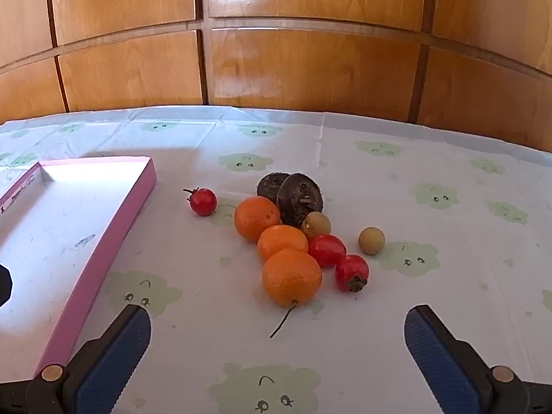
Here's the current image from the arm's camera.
Viewed from the camera, which direction does the red tomato at (203, 200) move if it trades places with the red fruit at (353, 268): left or right?
A: left B: right
=> B: right
After a quarter turn counterclockwise, is the red tomato at (203, 200) below or above the red fruit at (353, 268)?
A: above B: below
=> B: below
